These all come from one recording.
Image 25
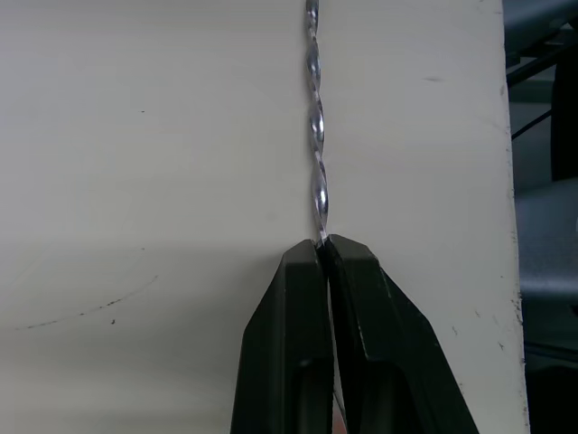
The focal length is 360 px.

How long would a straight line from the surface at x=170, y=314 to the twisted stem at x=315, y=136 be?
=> 6.9 centimeters
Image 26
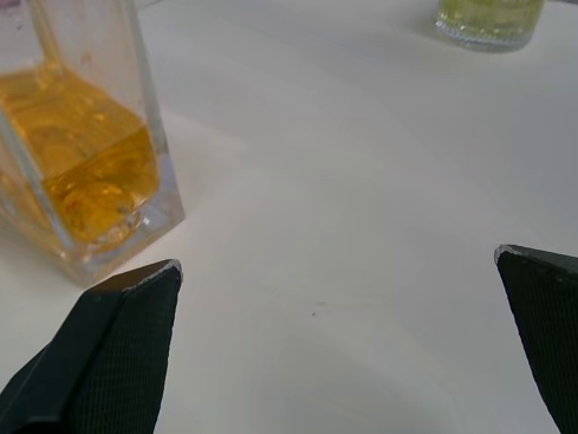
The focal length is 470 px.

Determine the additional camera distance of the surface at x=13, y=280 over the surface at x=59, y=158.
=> 2.6 centimeters
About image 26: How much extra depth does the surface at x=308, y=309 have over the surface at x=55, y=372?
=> 11.9 centimeters
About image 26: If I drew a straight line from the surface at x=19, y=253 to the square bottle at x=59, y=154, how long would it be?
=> 6.1 centimeters
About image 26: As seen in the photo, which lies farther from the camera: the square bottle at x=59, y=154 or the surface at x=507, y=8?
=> the surface at x=507, y=8
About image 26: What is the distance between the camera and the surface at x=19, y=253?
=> 19.9 centimeters
